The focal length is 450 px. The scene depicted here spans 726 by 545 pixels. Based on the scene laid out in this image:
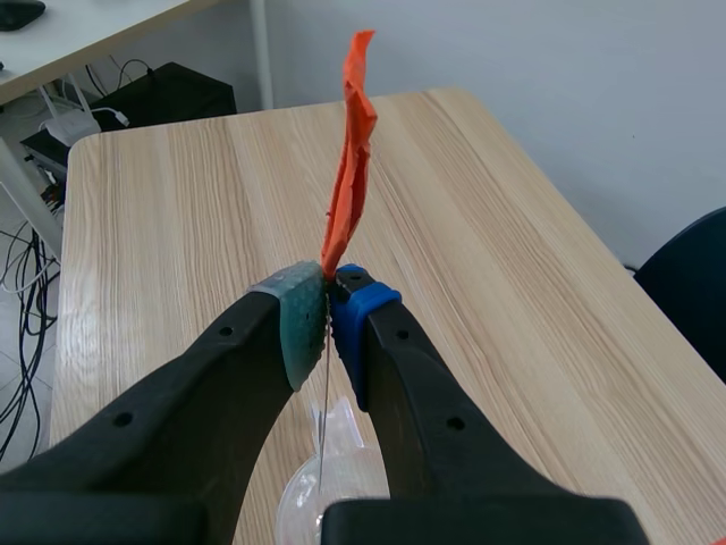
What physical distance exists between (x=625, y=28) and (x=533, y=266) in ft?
1.662

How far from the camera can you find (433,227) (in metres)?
0.540

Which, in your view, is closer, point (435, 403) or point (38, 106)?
point (435, 403)

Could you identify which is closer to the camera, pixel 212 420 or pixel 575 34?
pixel 212 420

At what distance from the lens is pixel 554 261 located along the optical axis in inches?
20.58

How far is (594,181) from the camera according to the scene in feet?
2.991

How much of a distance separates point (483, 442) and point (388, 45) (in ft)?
3.857

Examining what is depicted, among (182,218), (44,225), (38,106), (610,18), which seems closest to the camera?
(182,218)

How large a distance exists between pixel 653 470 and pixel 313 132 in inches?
21.87

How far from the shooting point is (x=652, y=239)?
2.924ft

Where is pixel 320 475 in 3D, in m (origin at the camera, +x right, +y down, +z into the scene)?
(-0.032, 0.132, 0.285)

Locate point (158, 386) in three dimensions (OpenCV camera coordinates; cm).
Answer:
(-3.4, 1.8, 7.0)

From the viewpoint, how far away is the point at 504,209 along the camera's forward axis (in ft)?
1.869

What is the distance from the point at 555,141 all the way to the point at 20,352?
1445 millimetres

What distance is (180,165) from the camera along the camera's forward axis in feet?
1.867

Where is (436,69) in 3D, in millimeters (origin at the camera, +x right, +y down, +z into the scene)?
(153, -466, 1029)

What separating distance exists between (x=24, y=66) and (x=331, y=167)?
21.91 inches

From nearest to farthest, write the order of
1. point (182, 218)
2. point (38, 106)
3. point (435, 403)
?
point (435, 403)
point (182, 218)
point (38, 106)

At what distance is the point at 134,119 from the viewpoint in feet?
3.517

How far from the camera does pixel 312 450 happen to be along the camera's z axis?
37.2 centimetres

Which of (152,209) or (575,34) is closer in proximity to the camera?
(152,209)

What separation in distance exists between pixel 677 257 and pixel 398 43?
80.8cm

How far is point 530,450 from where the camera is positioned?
0.386 m
